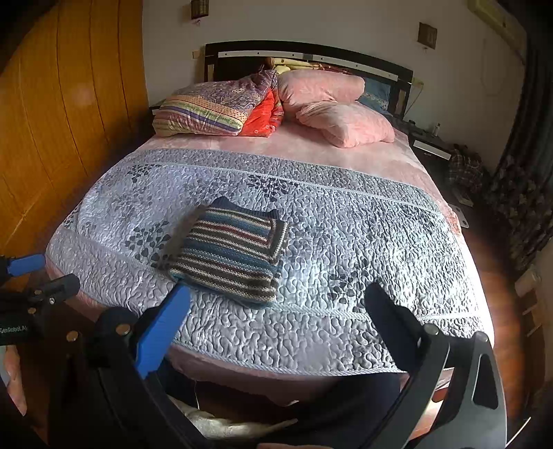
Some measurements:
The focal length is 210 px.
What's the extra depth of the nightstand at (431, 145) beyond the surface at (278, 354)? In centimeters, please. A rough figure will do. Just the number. 103
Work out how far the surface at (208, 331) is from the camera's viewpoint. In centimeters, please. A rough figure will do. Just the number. 42
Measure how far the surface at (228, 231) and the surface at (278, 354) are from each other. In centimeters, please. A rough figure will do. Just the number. 32
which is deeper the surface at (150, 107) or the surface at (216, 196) surface at (150, 107)
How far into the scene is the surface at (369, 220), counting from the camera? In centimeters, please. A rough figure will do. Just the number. 70
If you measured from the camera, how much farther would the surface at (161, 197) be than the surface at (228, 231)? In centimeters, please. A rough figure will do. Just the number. 18
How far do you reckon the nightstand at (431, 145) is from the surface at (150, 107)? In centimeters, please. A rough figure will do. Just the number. 281
